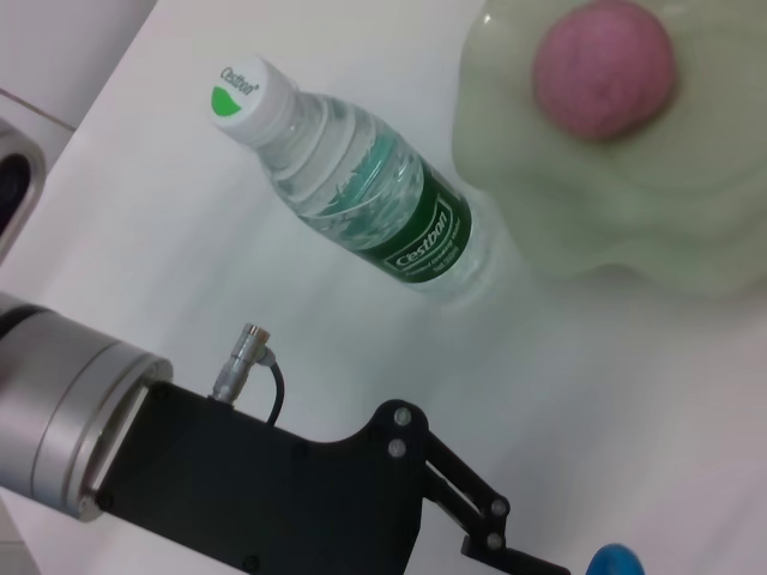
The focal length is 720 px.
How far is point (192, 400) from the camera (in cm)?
22.0
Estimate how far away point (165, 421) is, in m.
0.217
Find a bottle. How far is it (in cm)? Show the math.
Position in the image: (360, 198)
Edge pixels: (310, 227), (385, 122)
Size in the image = √((385 - 310)² + (227 - 122)²) = 129 px
Physical size ≈ 5.8 cm
Distance from the camera = focal length · physical size / size in the image = 720 · 5.8 / 129 = 32.4 cm
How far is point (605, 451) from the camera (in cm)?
33.9
